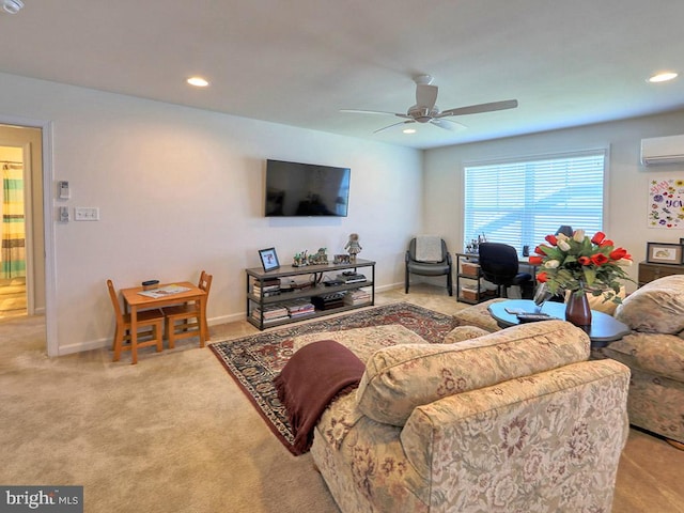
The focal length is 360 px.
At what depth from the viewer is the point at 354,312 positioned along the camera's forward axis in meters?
4.60

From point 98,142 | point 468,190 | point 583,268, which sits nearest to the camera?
point 583,268

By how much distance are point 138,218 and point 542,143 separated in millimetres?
4979

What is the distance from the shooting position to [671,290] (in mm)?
2160

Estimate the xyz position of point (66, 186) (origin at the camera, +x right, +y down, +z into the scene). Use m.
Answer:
(-2.38, -0.61, 3.15)

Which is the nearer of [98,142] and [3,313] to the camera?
[98,142]

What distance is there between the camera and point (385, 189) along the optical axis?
569 cm

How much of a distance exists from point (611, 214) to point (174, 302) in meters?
4.92

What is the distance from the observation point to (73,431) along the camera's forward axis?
2160mm

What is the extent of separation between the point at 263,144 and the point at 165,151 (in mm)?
1107

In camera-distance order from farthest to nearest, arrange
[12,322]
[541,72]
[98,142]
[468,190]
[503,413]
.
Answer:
1. [468,190]
2. [12,322]
3. [98,142]
4. [541,72]
5. [503,413]

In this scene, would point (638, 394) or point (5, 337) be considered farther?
point (5, 337)

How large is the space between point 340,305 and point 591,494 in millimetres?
3553

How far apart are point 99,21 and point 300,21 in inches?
45.3

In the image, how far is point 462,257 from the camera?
5.65 meters

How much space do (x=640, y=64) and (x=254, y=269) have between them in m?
3.87

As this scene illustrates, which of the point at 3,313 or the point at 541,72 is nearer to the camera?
the point at 541,72

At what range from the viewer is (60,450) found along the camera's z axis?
1.98 meters

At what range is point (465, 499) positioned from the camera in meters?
1.03

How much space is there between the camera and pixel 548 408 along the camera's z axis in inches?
44.7

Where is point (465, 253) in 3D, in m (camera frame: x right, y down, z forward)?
(1.89, -0.04, 5.59)

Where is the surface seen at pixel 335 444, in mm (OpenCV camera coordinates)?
(-24, 654, 1271)

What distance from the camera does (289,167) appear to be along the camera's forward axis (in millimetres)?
4434
